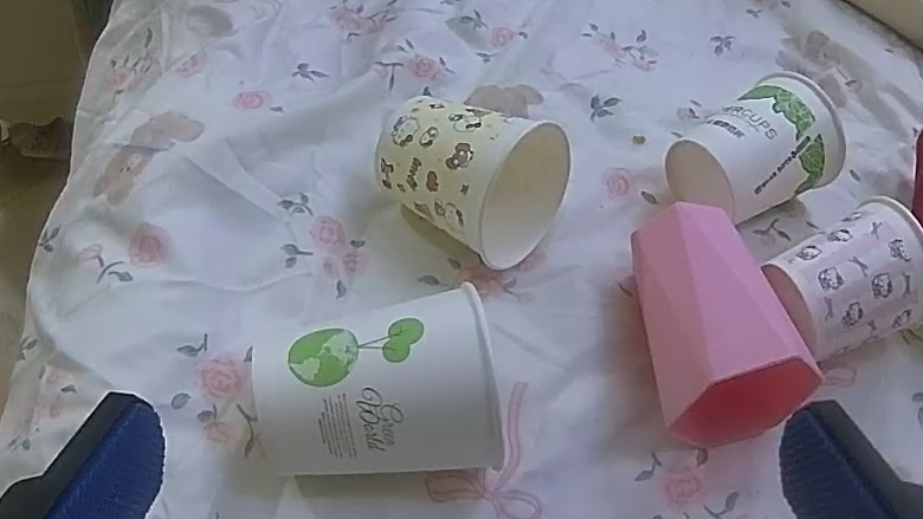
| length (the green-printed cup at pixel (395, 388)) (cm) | 8.0 |
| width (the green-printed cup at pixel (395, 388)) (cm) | 5.6 |
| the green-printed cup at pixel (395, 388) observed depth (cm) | 23.1 |
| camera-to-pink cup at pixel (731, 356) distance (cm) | 25.8 |
